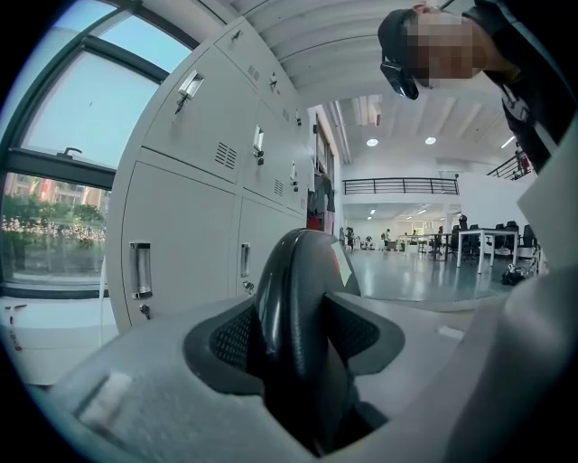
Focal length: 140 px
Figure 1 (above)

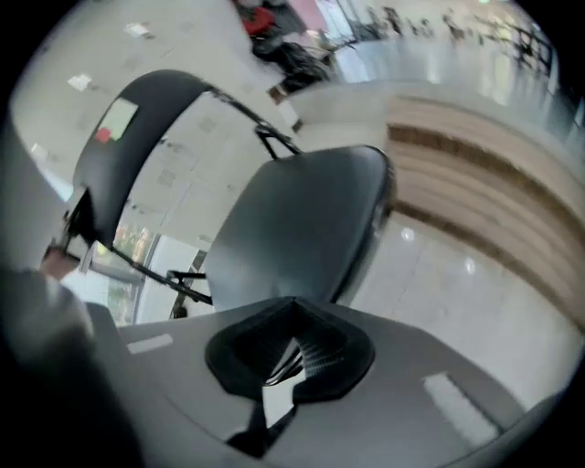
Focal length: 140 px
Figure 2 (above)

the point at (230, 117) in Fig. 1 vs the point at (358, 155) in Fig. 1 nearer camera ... point at (230, 117) in Fig. 1
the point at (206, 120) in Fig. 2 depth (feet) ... 1.4
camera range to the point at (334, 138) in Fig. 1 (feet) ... 15.9
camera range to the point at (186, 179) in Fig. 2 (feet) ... 1.6
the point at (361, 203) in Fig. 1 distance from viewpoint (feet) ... 20.8
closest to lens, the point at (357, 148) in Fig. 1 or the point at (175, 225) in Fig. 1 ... point at (175, 225) in Fig. 1
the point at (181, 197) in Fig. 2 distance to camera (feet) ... 1.6
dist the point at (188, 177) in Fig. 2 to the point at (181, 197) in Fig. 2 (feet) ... 0.3
